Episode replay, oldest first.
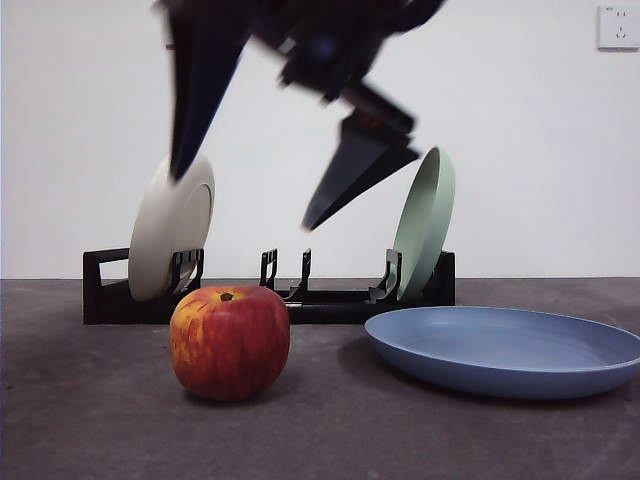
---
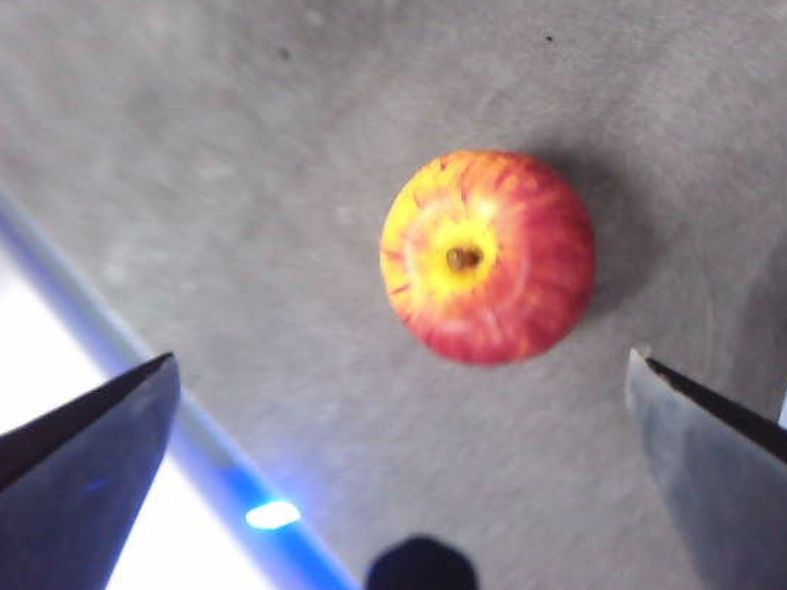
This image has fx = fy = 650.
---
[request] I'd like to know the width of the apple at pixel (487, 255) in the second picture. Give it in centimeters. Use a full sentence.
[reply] To fit around the apple at pixel (487, 255) in the second picture, the fingers should spread 6.9 cm.
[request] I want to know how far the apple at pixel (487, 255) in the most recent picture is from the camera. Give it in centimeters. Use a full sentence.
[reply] The camera sees the apple at pixel (487, 255) in the most recent picture at a depth of 20.0 cm.
